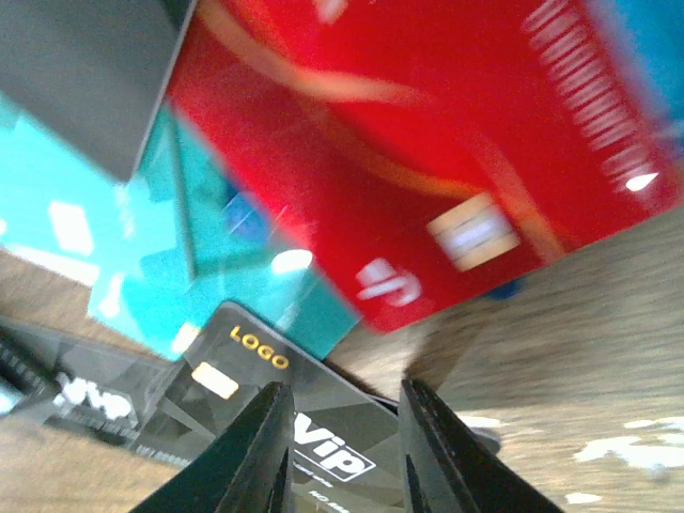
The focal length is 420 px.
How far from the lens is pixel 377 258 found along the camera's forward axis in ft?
0.222

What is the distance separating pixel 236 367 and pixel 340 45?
7.1cm

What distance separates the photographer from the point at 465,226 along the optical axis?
0.199 ft

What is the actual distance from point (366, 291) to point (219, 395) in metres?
0.054

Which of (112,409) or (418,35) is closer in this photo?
(418,35)

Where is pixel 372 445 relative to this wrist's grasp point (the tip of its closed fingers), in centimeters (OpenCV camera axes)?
(0.6, 1.0, 0.4)

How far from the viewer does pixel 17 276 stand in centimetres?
9.5

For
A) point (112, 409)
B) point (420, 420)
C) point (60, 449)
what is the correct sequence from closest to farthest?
point (420, 420) < point (112, 409) < point (60, 449)

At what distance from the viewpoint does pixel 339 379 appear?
3.46 inches

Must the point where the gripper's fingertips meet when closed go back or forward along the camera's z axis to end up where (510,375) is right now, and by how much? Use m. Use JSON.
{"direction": "back", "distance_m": 0.018}

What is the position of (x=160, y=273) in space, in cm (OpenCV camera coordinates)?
(-3.5, 0.3, 8.2)

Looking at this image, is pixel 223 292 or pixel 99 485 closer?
pixel 223 292

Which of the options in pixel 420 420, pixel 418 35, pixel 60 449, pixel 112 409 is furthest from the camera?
pixel 60 449

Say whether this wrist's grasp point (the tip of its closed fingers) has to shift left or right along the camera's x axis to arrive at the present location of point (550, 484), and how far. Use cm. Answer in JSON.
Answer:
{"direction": "right", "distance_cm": 4.6}

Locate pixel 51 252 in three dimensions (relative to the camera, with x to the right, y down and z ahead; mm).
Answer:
(-61, -1, 87)

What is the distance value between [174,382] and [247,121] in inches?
2.88

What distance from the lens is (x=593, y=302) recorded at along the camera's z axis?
65mm

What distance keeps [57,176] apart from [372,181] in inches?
2.28

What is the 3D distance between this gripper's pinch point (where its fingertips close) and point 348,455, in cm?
1.8

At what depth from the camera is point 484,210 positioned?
0.059 m

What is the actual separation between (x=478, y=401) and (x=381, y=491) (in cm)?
4.5

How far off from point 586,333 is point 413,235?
3.4 centimetres

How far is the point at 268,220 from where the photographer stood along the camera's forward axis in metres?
0.069

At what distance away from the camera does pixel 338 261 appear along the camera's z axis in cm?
7.0

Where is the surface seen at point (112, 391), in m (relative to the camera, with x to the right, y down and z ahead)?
(-0.063, 0.037, 0.114)

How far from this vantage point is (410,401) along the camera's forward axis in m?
0.083

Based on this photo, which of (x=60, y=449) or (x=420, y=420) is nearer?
(x=420, y=420)
